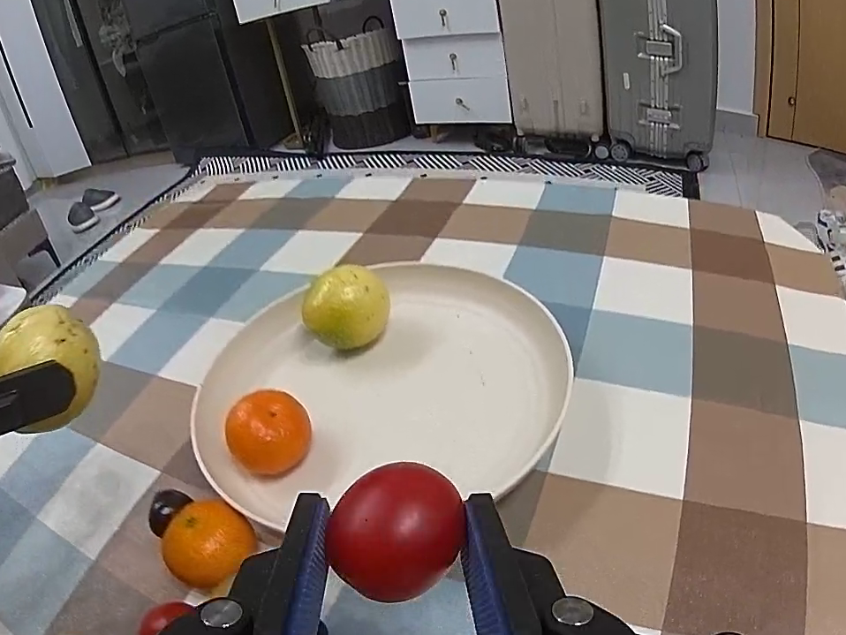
**If a sensor reports each object's distance from the lens in meters, which reading would be lower, the glossy red tomato located at [395, 532] or the green citrus?**
the glossy red tomato

**If this photo were cropped to just its right half, would most of the orange located at [269, 432] survive the crop?**
no

**If a lamp at the camera lit two equally pale objects, which would get less light, the green citrus or the glossy red tomato located at [395, 532]?**
the green citrus

**If a printer prints this photo starting from its bottom edge, which of the green citrus or the orange located at [269, 432] gets printed first?**
the orange

